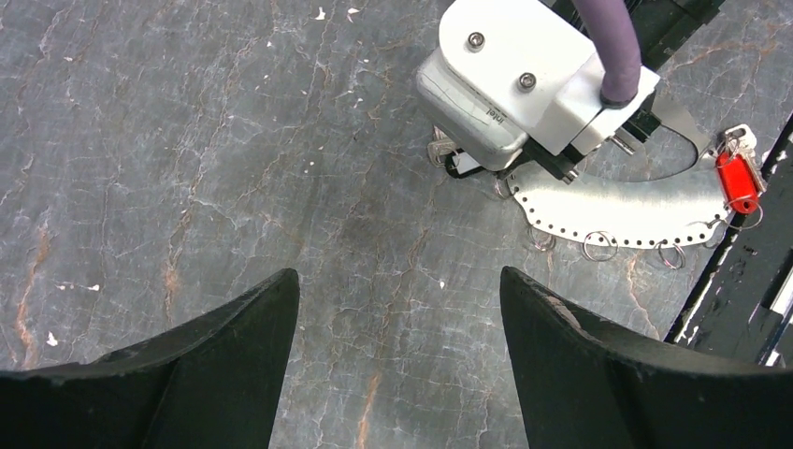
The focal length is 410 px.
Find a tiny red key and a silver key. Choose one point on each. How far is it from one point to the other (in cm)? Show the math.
Tiny red key: pixel (733, 168), depth ≈ 29.9 cm
Silver key: pixel (739, 136), depth ≈ 30.4 cm
Gap across the image ≈ 2.7 cm
Depth gap = 30.4 − 29.9 = 0.5 cm
Distance = √(gap across the image² + depth gap²) = √(2.7² + 0.5²) = 2.7 cm
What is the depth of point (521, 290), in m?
0.124
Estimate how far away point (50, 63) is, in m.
0.309
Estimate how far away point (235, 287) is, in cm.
29.5
